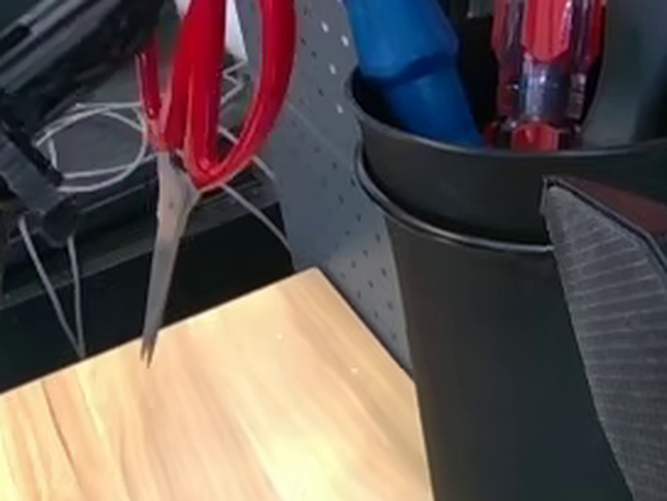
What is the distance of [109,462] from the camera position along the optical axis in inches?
21.88

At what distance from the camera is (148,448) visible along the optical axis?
1.840 ft

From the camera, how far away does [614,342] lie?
117mm

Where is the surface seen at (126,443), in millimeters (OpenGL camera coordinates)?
(-121, -112, -567)

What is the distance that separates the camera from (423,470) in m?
0.524

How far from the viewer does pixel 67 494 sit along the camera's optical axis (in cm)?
54.0

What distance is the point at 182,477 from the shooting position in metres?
0.540

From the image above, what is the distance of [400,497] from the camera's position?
513 millimetres

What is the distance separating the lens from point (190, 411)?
58.1 cm

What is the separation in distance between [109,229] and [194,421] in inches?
15.85

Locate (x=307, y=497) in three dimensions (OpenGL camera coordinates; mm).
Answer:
(-15, -128, -521)

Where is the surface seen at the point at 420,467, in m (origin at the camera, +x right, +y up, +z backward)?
(0.044, -0.112, -0.525)

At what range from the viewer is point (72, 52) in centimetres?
29.5
